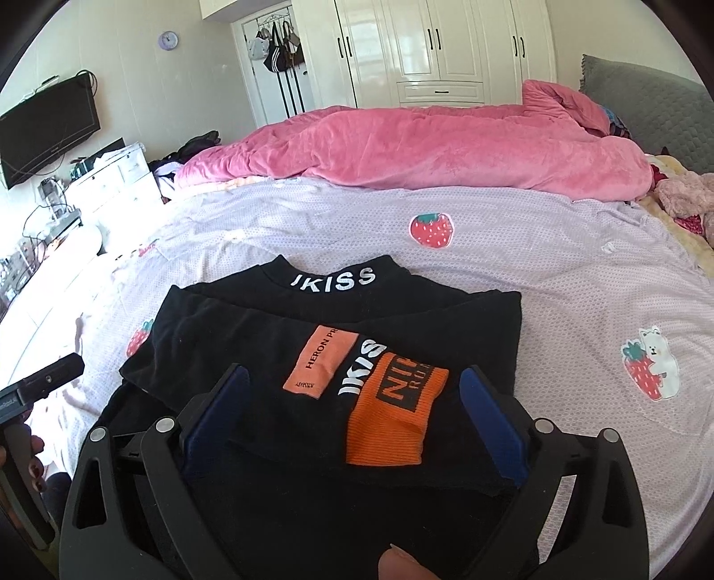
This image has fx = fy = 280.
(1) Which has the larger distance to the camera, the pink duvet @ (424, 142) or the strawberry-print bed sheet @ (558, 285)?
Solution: The pink duvet.
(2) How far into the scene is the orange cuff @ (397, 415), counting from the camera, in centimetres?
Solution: 17.1 centimetres.
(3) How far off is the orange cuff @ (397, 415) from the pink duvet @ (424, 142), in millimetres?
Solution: 424 millimetres.
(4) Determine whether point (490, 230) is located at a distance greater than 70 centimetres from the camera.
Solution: No.
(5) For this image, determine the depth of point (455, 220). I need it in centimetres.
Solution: 35.3 centimetres.
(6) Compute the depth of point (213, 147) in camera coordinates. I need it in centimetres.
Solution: 96.7 centimetres.
